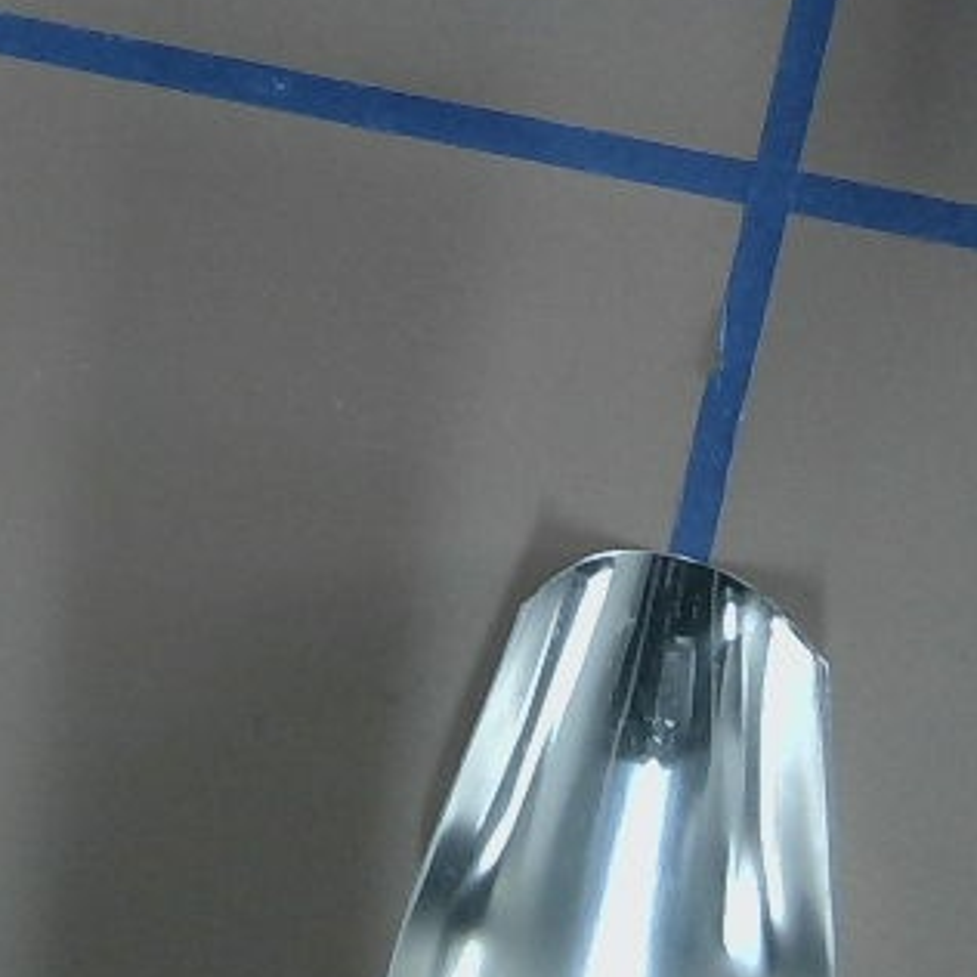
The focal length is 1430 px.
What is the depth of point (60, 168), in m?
0.345
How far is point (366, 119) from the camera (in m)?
0.339
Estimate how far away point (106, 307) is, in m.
0.346
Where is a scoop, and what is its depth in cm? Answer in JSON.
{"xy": [616, 938], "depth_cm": 31.8}
